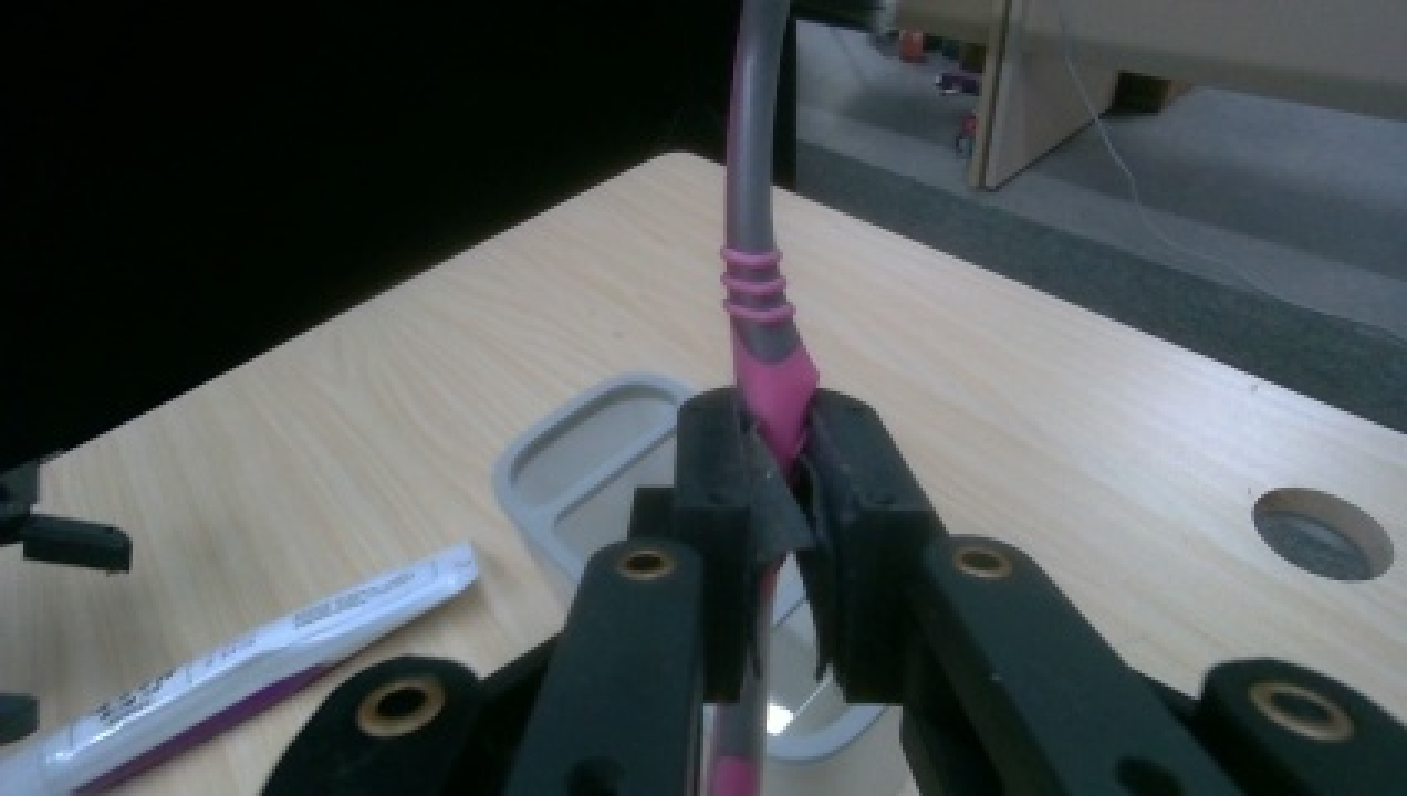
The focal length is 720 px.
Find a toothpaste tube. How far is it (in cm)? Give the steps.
Pixel: (250, 651)
Edge pixels: (225, 649), (256, 708)
Size in the image = √((256 − 225)² + (708 − 649)²) = 67 px
Actual size ≈ 2.9 cm
Distance from the camera = focal length × actual size ÷ size in the image = 720 × 2.9 ÷ 67 = 31.2 cm
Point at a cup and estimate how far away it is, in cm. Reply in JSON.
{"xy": [572, 465], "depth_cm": 25.9}
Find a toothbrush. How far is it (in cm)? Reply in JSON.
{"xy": [764, 353], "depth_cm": 9.6}
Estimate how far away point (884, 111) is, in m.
2.084
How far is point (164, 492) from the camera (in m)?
0.421
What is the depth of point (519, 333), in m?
0.489
